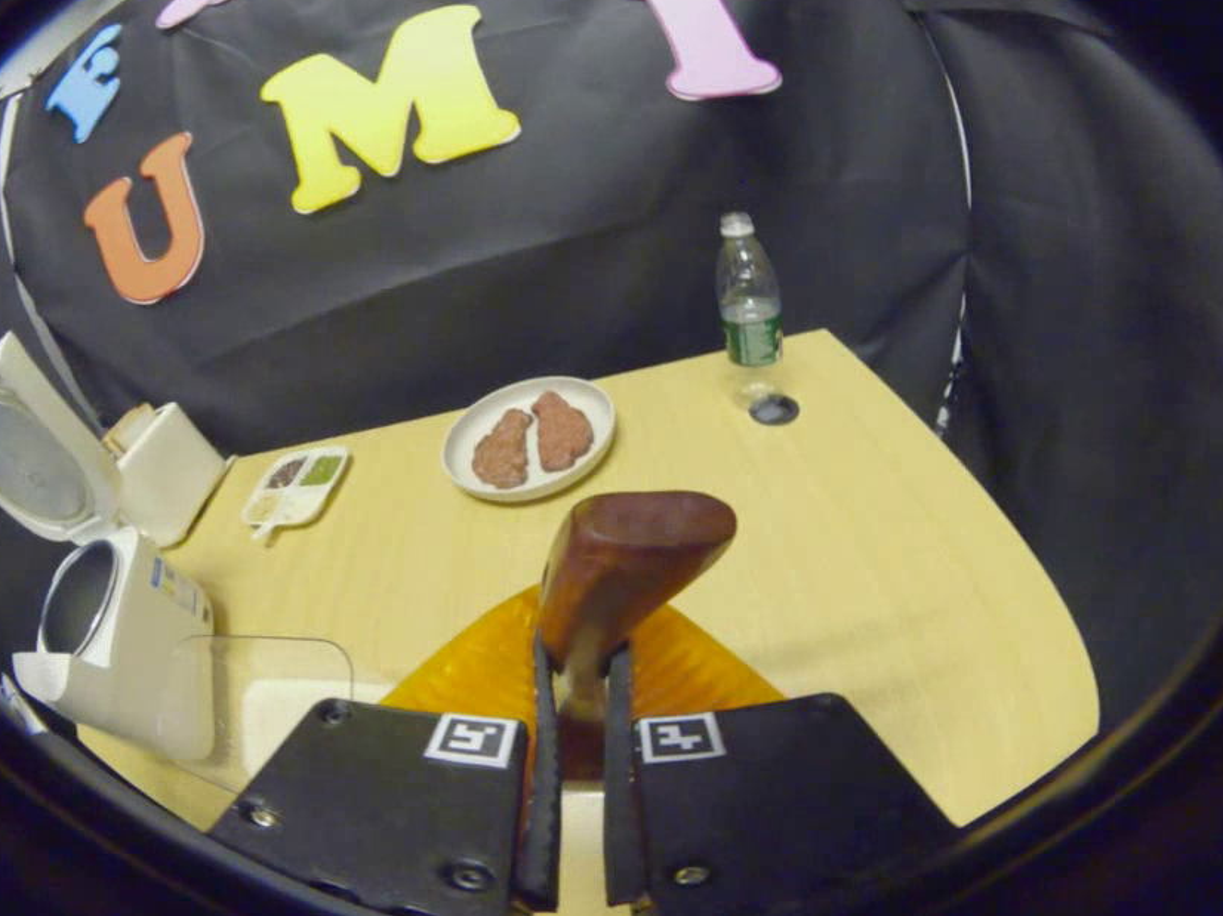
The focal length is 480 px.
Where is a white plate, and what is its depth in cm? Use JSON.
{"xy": [520, 394], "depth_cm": 61.0}
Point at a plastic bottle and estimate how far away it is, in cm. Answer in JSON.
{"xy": [744, 271], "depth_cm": 42.1}
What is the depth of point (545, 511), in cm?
44.5
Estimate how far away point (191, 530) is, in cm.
55.3
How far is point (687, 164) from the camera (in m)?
0.581
